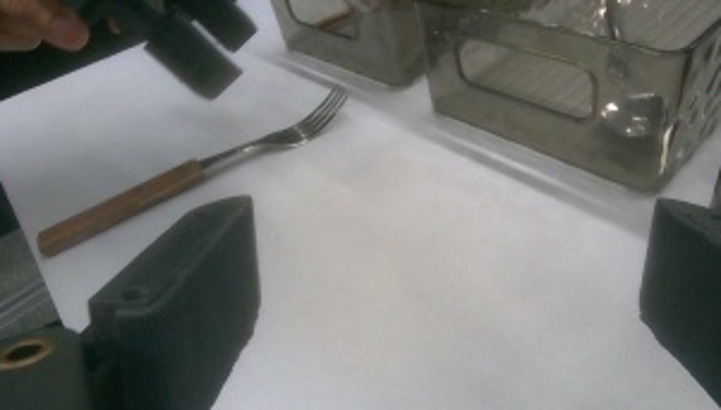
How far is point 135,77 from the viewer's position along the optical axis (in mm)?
476

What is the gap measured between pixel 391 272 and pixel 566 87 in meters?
0.174

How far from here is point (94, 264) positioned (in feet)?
0.978

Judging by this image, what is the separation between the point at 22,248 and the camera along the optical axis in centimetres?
146.3

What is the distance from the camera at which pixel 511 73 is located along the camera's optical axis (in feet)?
1.125

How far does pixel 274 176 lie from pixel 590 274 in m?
0.189

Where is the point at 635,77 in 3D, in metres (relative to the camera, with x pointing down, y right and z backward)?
(-0.053, 0.115, -0.206)

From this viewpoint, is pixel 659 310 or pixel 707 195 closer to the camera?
pixel 659 310

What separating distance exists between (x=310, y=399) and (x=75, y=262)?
17.5cm

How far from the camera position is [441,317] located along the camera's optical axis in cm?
21.9

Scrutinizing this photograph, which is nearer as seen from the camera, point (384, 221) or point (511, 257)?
point (511, 257)

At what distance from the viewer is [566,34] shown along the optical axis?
0.219 meters

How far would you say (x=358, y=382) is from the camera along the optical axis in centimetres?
20.7

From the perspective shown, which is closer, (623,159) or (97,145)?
(623,159)

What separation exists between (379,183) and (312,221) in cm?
4.4

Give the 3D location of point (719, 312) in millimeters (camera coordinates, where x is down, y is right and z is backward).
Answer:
(17, 56, -77)

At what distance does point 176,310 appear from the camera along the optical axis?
6.8 cm

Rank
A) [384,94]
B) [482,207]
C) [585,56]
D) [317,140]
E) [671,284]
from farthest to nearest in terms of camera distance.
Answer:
[384,94], [317,140], [482,207], [585,56], [671,284]

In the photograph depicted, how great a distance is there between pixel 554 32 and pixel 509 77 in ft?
0.388

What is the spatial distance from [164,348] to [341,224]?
211 millimetres

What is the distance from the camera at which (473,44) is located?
0.274 metres

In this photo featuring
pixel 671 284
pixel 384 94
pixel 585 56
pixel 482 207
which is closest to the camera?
pixel 671 284

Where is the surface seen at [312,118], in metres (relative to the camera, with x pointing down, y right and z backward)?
(-0.058, -0.031, -0.353)
